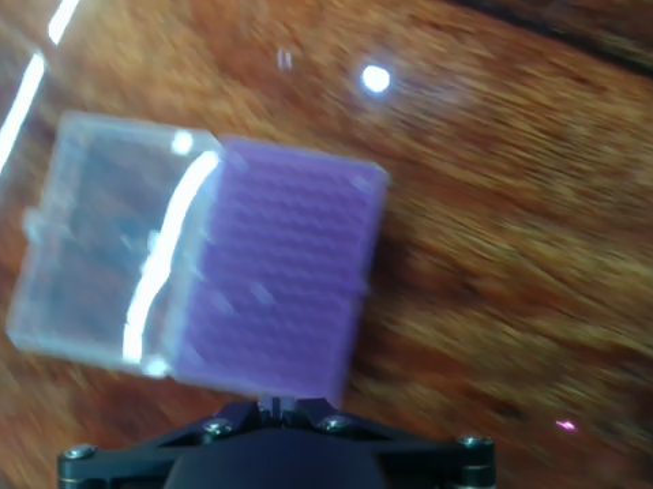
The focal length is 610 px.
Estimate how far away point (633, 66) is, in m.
0.354
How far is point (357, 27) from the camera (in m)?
0.354
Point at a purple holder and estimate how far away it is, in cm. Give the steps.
Location: (270, 316)
Endpoints: (200, 256), (366, 290)
Span in the image = sqrt((366 - 200)^2 + (290 - 256)^2) = 169 px
True span ≈ 8.2 cm
Distance from the camera = focal length * true span / span in the image = 610 * 8.2 / 169 = 29.6 cm
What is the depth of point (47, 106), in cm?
34.8
